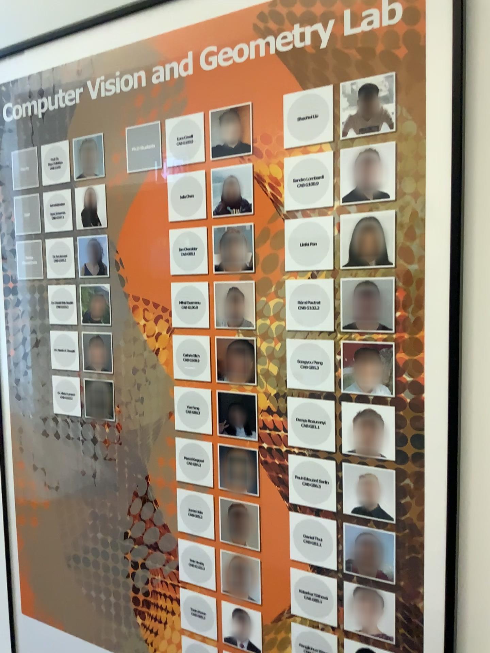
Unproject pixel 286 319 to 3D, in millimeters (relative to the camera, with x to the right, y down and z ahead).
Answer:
(62, -1, 810)

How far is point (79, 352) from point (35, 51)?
589 mm

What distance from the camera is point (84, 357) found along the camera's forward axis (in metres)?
1.03

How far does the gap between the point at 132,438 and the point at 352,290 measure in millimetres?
486

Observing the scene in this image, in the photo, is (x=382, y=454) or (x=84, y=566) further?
(x=84, y=566)

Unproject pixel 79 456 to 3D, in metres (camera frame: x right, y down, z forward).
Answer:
(-0.32, 0.27, 1.05)

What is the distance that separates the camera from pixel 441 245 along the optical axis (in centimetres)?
70

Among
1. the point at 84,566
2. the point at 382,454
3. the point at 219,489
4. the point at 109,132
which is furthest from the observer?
the point at 84,566

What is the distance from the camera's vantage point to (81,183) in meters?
1.00

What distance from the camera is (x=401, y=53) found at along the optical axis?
0.70 m

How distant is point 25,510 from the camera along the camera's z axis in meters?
1.15

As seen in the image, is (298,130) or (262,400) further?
(262,400)

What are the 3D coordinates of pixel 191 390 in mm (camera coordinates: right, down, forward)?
(-87, 118, 905)

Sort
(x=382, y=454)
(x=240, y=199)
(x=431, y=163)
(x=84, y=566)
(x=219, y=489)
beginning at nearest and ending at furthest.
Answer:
(x=431, y=163) → (x=382, y=454) → (x=240, y=199) → (x=219, y=489) → (x=84, y=566)

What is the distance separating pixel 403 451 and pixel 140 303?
0.49 meters

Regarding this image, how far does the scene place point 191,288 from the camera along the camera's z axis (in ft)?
2.92

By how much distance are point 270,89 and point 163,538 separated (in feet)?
2.50

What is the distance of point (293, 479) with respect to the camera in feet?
2.70

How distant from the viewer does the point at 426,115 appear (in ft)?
2.28

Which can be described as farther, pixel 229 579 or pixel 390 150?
pixel 229 579

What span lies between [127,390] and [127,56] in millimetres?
578

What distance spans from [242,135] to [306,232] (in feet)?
0.60

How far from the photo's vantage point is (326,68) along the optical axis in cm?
75
